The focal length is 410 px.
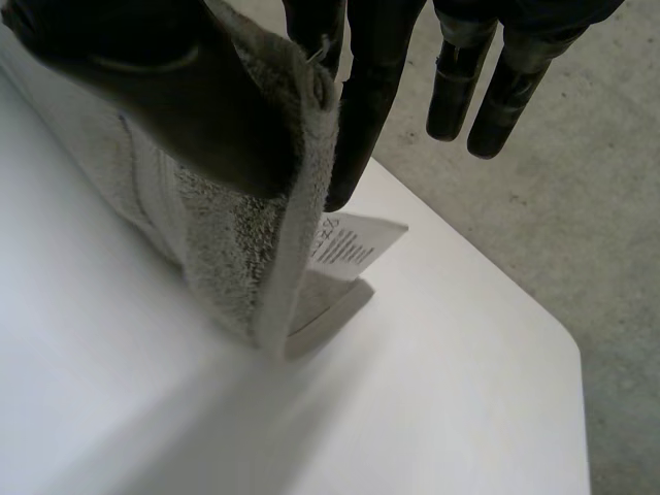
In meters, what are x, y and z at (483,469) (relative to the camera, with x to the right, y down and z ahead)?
(0.141, 0.203, 0.362)

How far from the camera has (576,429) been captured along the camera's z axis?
48.3 centimetres

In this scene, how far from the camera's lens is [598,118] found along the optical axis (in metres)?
0.578

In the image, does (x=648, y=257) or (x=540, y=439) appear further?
(x=648, y=257)

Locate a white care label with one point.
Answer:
(351, 246)

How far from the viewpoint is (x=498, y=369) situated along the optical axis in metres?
0.482

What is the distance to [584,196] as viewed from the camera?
2.019ft

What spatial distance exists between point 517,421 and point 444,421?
4.44 inches

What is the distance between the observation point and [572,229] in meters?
0.636

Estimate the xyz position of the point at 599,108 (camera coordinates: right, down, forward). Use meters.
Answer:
(0.390, -0.193, 0.575)

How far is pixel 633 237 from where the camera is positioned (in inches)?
23.63

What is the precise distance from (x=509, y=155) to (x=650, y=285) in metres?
0.286

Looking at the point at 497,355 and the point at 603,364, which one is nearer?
the point at 497,355

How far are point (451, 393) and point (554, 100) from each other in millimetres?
462

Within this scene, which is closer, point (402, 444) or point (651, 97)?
point (402, 444)

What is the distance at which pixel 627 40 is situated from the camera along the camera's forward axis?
0.539 m

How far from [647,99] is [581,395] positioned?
1.351ft

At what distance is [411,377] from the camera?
395 millimetres
